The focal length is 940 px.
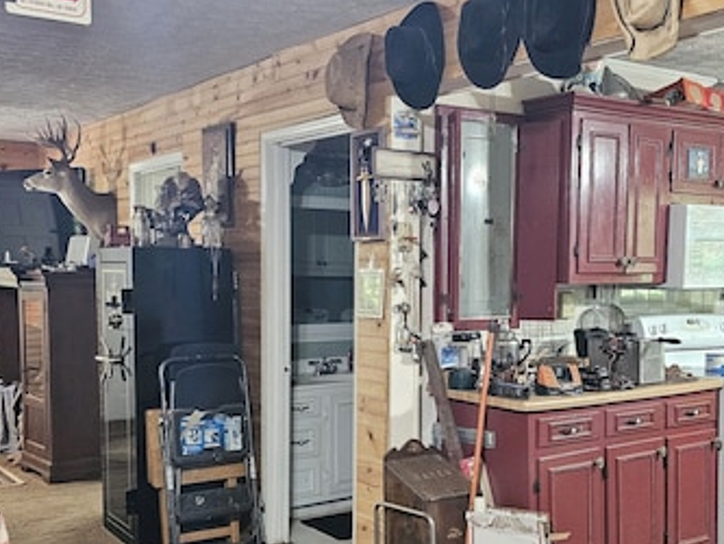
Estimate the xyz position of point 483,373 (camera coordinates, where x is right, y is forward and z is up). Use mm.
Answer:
(509, 3861, -422)

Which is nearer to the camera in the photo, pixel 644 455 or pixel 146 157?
pixel 644 455

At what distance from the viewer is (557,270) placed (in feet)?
13.6

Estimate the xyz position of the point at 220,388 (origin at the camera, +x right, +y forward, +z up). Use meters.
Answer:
(-0.74, 5.00, -0.62)

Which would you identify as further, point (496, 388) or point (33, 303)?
point (33, 303)

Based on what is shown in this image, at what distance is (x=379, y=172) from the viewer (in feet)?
12.8

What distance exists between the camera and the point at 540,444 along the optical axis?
3750 millimetres

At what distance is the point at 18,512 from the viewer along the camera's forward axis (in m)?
5.76

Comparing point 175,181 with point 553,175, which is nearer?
point 553,175

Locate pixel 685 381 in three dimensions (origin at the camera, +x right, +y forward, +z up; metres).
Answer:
(1.54, 4.32, -0.52)

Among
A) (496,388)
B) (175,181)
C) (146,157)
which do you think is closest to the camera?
(496,388)

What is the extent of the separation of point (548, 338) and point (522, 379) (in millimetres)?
652

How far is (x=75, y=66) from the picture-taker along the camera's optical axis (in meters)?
5.30

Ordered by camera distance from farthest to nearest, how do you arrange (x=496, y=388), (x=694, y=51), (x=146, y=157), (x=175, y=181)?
(x=146, y=157) > (x=175, y=181) > (x=694, y=51) > (x=496, y=388)

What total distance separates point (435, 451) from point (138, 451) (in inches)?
71.5

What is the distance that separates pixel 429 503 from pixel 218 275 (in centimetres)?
208

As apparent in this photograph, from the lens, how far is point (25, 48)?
16.1ft

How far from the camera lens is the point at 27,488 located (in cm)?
635

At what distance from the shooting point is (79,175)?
698 cm

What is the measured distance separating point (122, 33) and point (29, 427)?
3475 mm

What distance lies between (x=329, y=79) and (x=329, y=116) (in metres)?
0.26

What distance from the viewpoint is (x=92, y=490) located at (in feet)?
20.6

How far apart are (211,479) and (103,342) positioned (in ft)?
3.47
